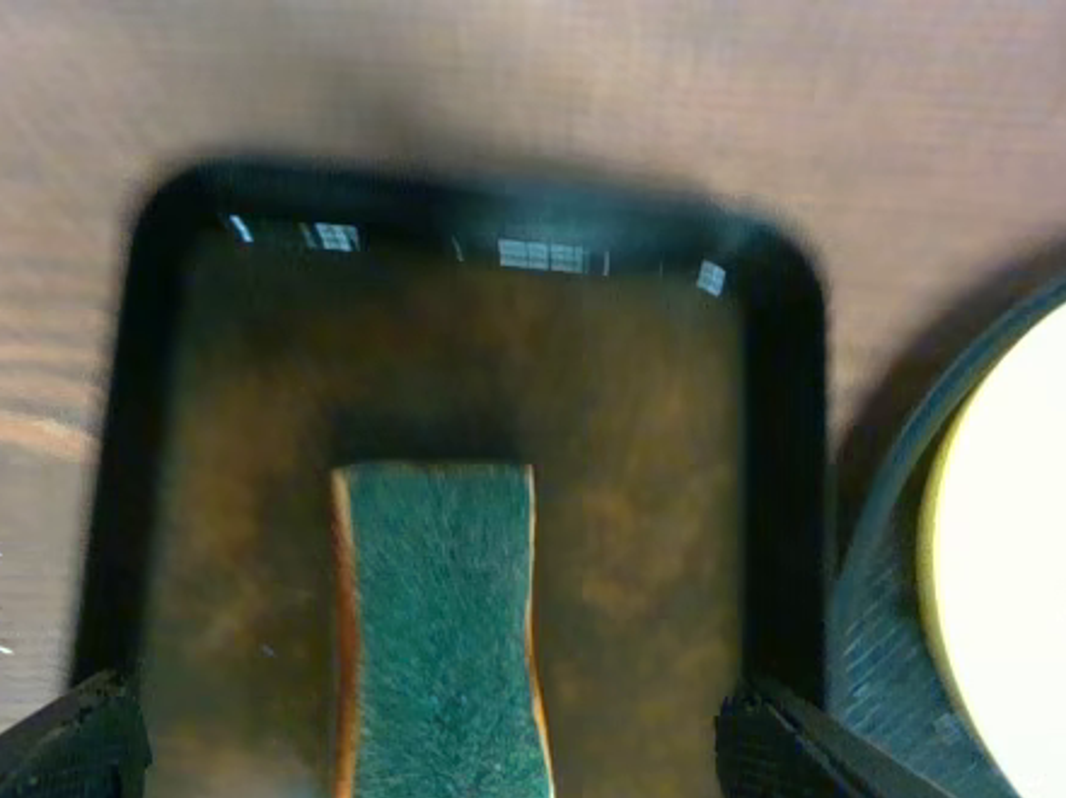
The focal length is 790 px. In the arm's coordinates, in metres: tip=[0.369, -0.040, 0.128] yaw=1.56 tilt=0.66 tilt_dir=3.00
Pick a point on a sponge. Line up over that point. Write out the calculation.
Sponge: pixel (436, 642)
Going straight down, the gripper lands at: (385, 651)
Error right in the picture ≈ 0.012 m
Error up in the picture ≈ 0.002 m
Picture right, in the arm's axes = (cos(yaw), sin(yaw)) = (cos(1.56), sin(1.56)) = (0.011, 1.000)
Picture up, in the arm's axes = (-sin(yaw), cos(yaw)) = (-1.000, 0.011)
Move = error right × picture right + error up × picture up = 0.012 × (0.011, 1.000) + 0.002 × (-1.000, 0.011) = (-0.002, 0.012) m
Goal = tip + move = (0.369, -0.040) + (-0.002, 0.012) = (0.367, -0.028) m
Distance to move = √((-0.002)² + 0.012²) = 0.012 m
Lined up already (within 0.02 m)? 0.012 < 0.02, so yes
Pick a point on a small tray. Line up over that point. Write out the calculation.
Small tray: pixel (772, 460)
Going straight down, the gripper lands at: (385, 651)
Error right in the picture ≈ 0.110 m
Error up in the picture ≈ 0.053 m
Picture right, in the arm's axes = (cos(yaw), sin(yaw)) = (cos(1.56), sin(1.56)) = (0.011, 1.000)
Picture up, in the arm's axes = (-sin(yaw), cos(yaw)) = (-1.000, 0.011)
Move = error right × picture right + error up × picture up = 0.110 × (0.011, 1.000) + 0.053 × (-1.000, 0.011) = (-0.052, 0.111) m
Goal = tip + move = (0.369, -0.040) + (-0.052, 0.111) = (0.317, 0.071) m
Distance to move = √((-0.052)² + 0.111²) = 0.123 m
Lined up already (within 0.02 m)? 0.123 ≥ 0.02, so no
